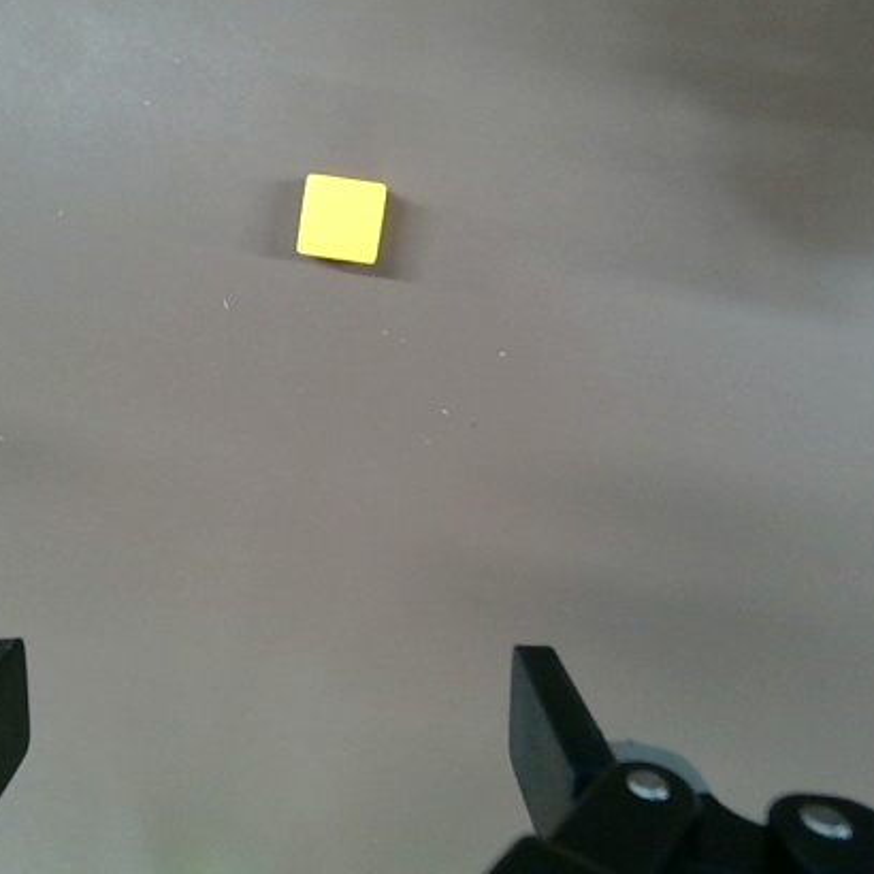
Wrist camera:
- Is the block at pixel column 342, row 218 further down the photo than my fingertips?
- No.
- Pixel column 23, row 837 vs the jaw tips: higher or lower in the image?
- Pixel column 23, row 837 is lower in the image.
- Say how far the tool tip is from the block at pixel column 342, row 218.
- 0.380 metres away.
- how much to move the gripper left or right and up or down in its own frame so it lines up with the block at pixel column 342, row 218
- It's 0.021 metres to the right and 0.110 metres up in the gripper's frame.
